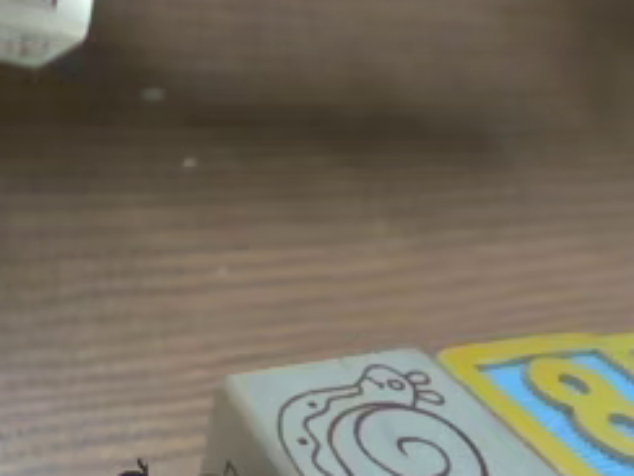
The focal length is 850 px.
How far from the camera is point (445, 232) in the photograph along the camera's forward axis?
9.49 inches

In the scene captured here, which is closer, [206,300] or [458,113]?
[206,300]

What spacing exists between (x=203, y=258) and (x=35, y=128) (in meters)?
0.049

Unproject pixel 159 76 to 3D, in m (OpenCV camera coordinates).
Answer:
(-0.036, -0.036, 0.186)

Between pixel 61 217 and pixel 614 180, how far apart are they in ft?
0.613

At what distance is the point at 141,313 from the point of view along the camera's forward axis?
0.603ft

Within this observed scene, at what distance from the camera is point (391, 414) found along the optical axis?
0.093 metres

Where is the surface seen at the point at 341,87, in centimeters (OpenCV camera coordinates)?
(0.5, -3.8, 21.9)

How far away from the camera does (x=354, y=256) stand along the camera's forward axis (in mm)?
221

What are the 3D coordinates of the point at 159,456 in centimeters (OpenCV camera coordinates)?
(-3.6, 4.9, 18.7)

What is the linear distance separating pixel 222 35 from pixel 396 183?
0.063 metres

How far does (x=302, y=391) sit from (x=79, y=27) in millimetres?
86

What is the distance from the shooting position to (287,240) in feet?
0.682

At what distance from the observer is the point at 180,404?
19.0cm

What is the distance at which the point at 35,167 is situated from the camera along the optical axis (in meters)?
0.168

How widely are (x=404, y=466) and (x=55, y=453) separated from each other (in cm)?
10.8

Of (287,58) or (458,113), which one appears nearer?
(287,58)

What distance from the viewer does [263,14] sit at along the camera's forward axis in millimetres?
204

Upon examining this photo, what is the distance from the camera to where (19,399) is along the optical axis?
167 mm

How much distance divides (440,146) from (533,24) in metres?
0.055
